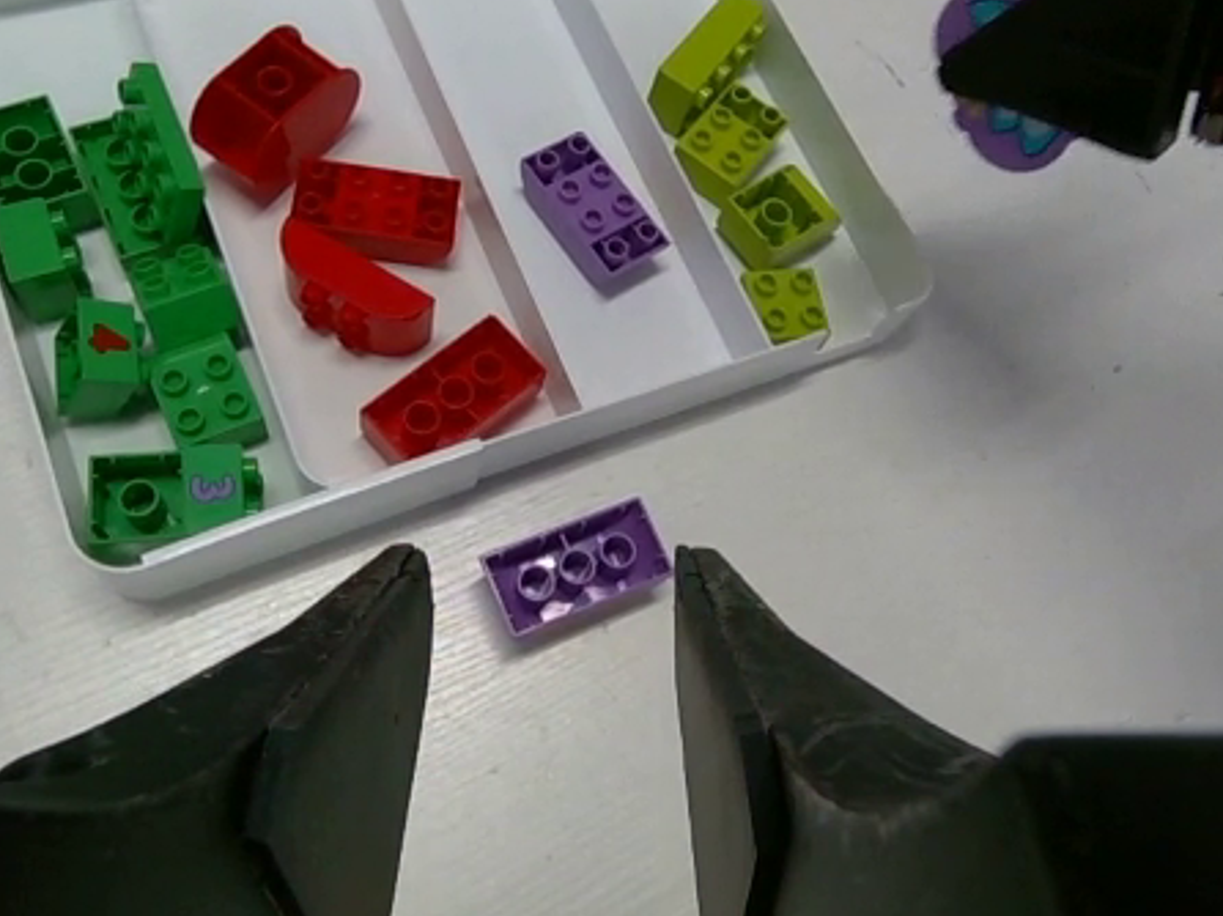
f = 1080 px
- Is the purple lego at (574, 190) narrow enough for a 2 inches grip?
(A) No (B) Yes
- (B) Yes
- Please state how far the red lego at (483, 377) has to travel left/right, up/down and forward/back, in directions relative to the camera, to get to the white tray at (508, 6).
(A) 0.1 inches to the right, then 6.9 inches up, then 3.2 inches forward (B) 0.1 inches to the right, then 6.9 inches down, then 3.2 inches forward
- (A) 0.1 inches to the right, then 6.9 inches up, then 3.2 inches forward
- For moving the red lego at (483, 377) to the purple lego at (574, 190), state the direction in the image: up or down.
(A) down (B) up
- (B) up
